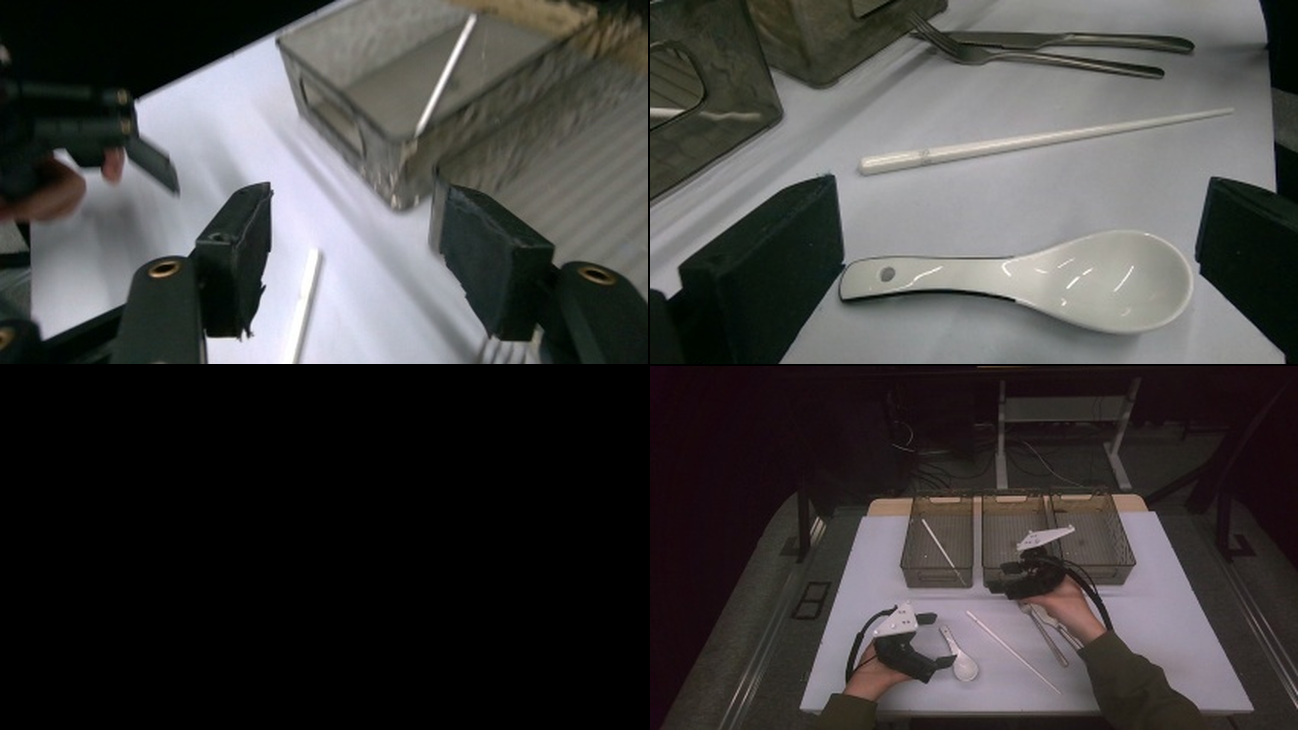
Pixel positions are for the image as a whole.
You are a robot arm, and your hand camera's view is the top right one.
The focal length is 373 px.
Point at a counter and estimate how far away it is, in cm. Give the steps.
Location: (1101, 171)
Edge pixels: (716, 165), (1273, 165)
Size in the image = 1273 - 716 = 557 px
True size ≈ 30.9 cm
Distance from the camera = focal length × true size / size in the image = 373 × 30.9 / 557 = 20.7 cm
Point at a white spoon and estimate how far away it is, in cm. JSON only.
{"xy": [1026, 283], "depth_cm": 14.2}
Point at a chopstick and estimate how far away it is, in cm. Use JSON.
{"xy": [1034, 139], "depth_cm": 21.1}
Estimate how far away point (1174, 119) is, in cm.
24.0
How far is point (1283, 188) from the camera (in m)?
0.310
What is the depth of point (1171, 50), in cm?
30.0
